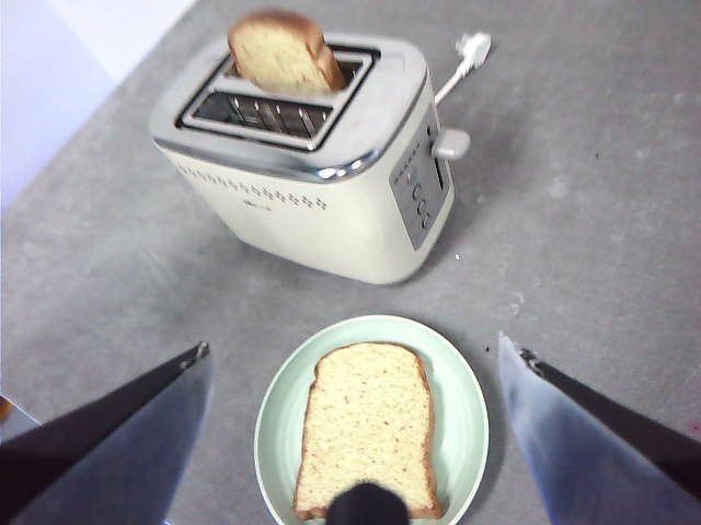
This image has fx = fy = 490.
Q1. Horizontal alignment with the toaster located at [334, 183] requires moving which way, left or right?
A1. Left.

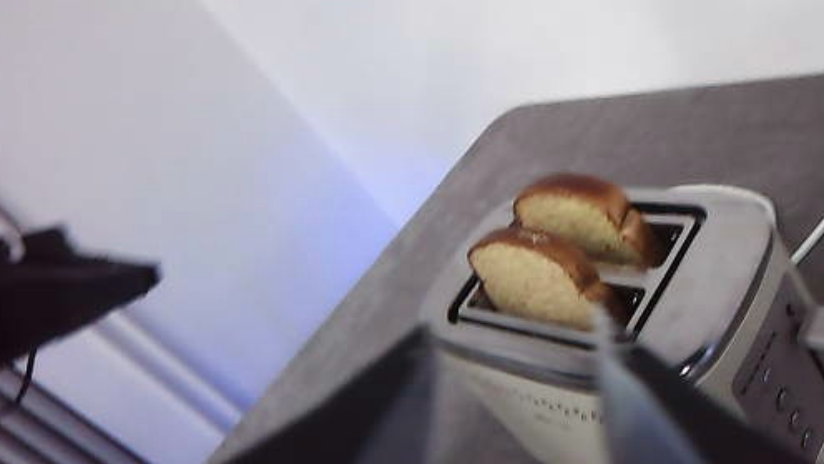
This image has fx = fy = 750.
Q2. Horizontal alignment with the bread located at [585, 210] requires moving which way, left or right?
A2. Right.

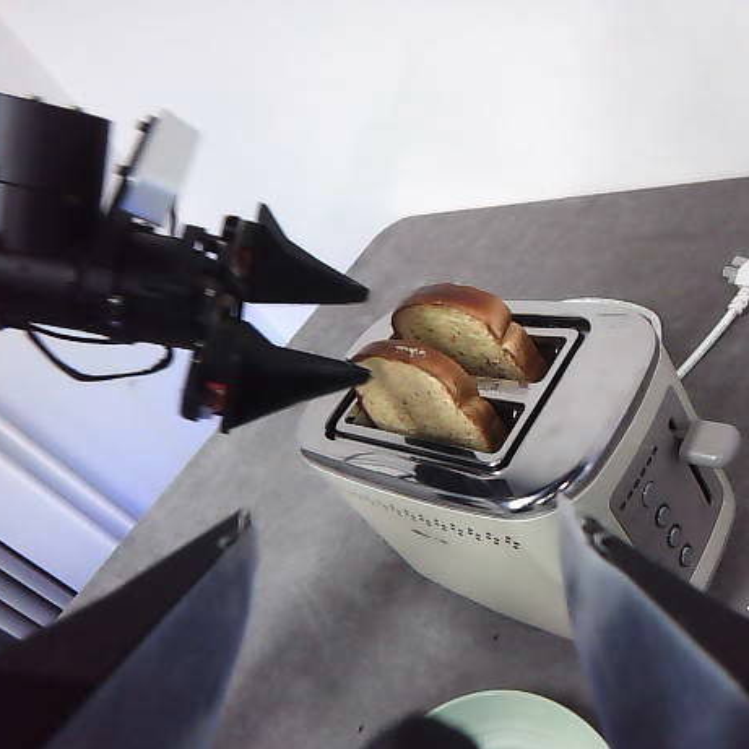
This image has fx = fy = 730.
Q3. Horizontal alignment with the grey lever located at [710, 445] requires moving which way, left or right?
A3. Right.

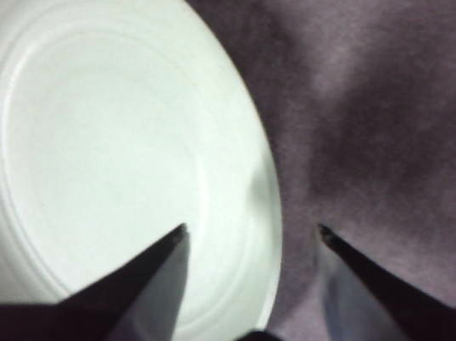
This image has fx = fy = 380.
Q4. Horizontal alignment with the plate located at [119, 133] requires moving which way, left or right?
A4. Left.

